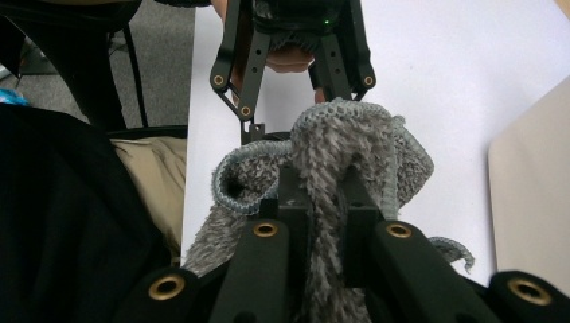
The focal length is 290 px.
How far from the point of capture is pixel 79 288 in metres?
0.277

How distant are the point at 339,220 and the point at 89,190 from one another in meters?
0.315

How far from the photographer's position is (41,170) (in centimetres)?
28.2

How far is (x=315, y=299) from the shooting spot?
73mm

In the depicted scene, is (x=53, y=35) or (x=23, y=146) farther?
(x=53, y=35)

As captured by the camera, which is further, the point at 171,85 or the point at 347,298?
the point at 171,85

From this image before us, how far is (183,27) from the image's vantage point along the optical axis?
1307mm

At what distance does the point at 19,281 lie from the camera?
237mm

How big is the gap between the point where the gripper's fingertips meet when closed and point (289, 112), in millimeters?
203

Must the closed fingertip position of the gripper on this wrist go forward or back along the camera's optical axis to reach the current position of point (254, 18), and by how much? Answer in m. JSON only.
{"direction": "forward", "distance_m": 0.050}

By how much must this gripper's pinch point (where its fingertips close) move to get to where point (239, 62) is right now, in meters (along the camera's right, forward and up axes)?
(-0.036, 0.062, 0.065)

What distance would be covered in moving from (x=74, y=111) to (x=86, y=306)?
1066 mm

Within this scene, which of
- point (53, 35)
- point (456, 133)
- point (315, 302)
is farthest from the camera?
point (53, 35)

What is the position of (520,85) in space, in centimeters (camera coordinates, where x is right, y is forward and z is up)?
(27.9, 34.2, 9.0)

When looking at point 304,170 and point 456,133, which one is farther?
point 456,133

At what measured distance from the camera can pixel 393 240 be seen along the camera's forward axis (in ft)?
0.218

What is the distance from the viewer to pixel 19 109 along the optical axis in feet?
1.068

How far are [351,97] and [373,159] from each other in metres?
0.093

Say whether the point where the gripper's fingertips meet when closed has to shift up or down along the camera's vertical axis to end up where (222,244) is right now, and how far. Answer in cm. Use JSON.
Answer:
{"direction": "down", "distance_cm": 2.2}

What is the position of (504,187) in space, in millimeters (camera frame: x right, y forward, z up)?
(190, 251, -23)

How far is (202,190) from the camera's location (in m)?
0.263

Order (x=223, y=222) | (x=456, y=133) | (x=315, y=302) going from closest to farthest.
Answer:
1. (x=315, y=302)
2. (x=223, y=222)
3. (x=456, y=133)

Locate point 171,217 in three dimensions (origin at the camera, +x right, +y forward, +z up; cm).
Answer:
(-13.6, 34.9, -6.7)

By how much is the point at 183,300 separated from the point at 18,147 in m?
0.316

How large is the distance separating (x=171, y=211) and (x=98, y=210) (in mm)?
76

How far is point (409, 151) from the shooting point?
4.69 inches

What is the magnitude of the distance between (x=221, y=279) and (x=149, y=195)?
12.63 inches
